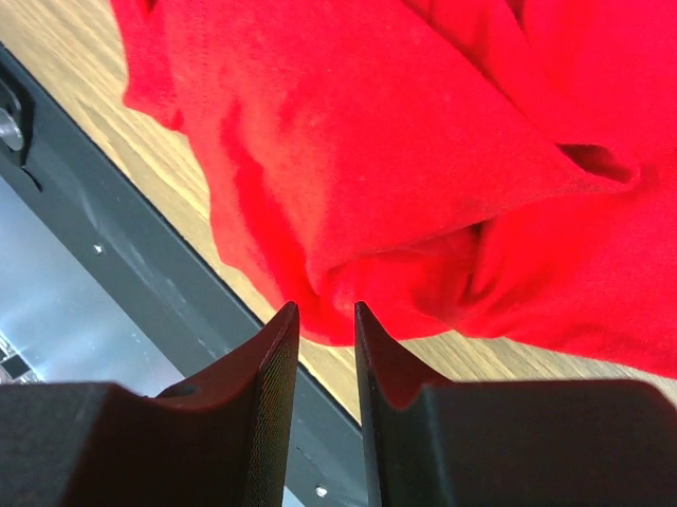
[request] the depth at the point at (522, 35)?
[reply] 111mm
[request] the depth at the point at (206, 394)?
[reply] 70mm
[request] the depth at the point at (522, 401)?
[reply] 32mm
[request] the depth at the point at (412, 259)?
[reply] 160mm
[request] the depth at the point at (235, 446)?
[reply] 64mm
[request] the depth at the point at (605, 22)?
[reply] 104mm
